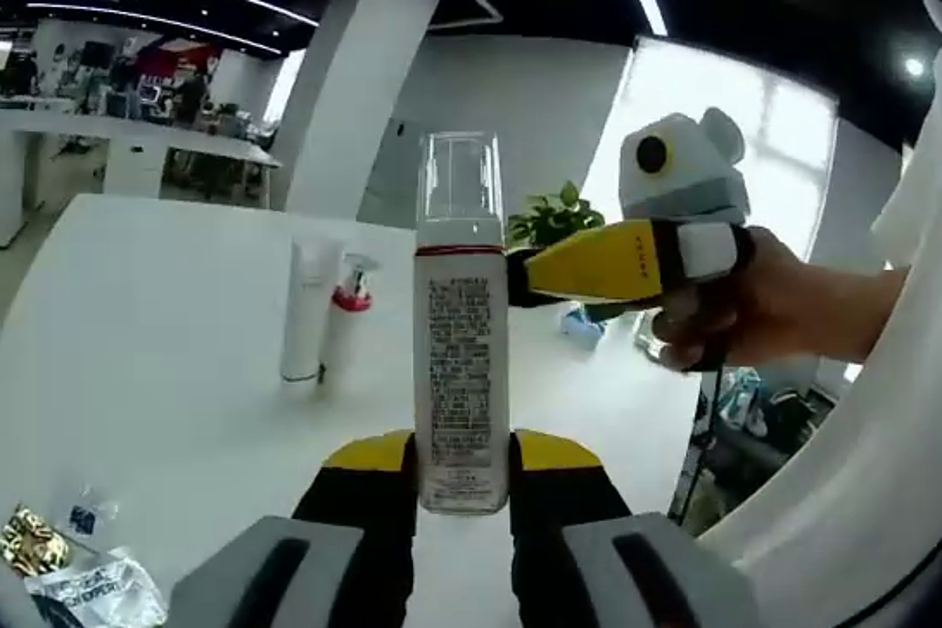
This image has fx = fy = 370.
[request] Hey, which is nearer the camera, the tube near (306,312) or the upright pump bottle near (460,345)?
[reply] Closer: the upright pump bottle
